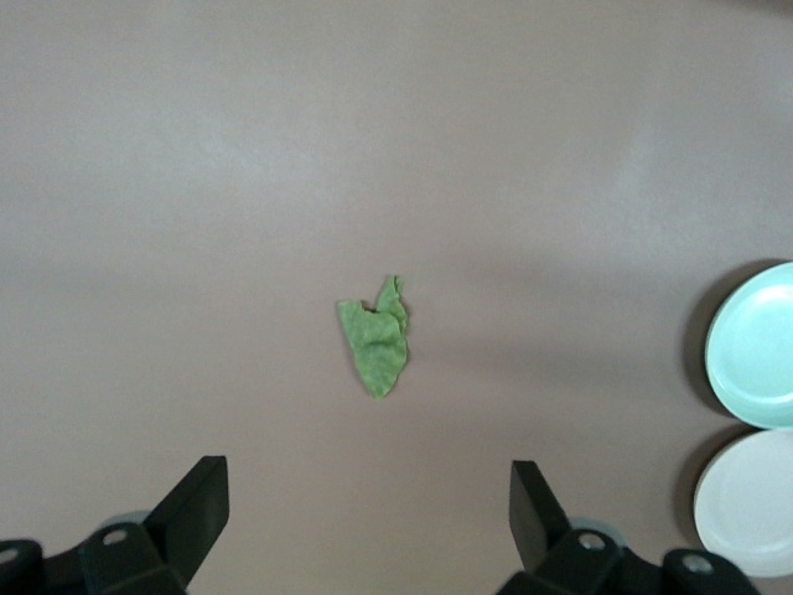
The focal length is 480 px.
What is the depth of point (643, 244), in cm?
54.5
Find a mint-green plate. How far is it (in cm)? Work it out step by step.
Pixel: (750, 337)
Edges: (749, 280), (749, 423)
Apparent size = 423 - 280 = 143 px
Physical size: about 17.0 cm
Depth = focal length * physical size / apparent size = 480 * 17.0 / 143 = 57.1 cm
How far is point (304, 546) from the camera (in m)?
0.607
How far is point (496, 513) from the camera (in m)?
0.603
